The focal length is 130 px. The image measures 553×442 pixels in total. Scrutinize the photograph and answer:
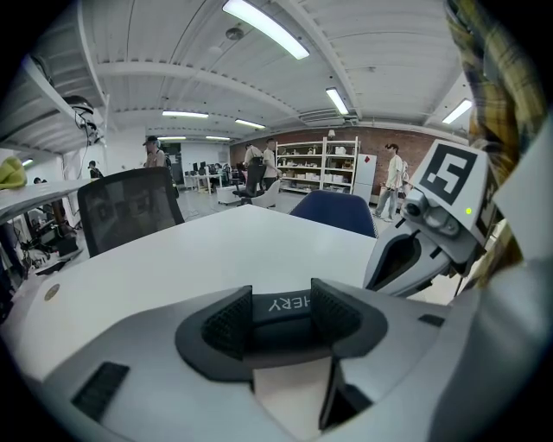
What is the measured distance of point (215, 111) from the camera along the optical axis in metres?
3.21

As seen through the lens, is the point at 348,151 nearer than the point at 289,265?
No

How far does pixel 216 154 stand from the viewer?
5511 mm

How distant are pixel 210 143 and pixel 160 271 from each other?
23.024 ft

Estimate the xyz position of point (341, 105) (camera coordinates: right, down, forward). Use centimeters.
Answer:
(144.2, -260.4, 220.9)

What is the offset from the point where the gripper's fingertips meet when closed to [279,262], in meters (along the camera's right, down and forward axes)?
(-0.005, 0.025, 0.131)

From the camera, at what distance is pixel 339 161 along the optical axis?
3.78 meters

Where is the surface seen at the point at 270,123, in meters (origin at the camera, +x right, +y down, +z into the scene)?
(-0.305, -3.780, 4.358)

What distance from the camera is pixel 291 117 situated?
380.1 centimetres

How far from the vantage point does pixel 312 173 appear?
14.633 ft

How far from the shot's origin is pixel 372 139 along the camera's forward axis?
3.11m

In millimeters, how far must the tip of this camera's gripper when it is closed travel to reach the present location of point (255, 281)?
104

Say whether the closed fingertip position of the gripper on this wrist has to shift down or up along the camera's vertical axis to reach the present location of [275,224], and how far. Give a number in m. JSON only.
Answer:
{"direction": "up", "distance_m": 0.043}

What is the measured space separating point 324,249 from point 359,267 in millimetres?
81

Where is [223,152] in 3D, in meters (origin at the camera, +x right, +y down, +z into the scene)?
(-2.623, -3.291, 5.605)

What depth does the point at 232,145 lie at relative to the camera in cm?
564.5

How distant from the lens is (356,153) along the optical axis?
316.9 centimetres

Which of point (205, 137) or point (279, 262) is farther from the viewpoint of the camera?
point (205, 137)

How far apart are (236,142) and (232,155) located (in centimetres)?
66.0

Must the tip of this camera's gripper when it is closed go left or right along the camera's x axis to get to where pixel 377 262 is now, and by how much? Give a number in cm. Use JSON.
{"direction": "right", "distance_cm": 12.3}

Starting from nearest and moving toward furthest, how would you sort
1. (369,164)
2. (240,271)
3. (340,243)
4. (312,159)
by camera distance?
(240,271) → (340,243) → (369,164) → (312,159)

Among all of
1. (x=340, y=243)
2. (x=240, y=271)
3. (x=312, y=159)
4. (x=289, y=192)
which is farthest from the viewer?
(x=289, y=192)

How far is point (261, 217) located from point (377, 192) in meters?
4.45

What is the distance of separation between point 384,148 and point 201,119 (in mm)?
6099

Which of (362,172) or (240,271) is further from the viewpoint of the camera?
(362,172)

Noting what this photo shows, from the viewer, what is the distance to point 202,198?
4062mm

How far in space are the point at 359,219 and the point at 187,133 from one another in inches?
266.31
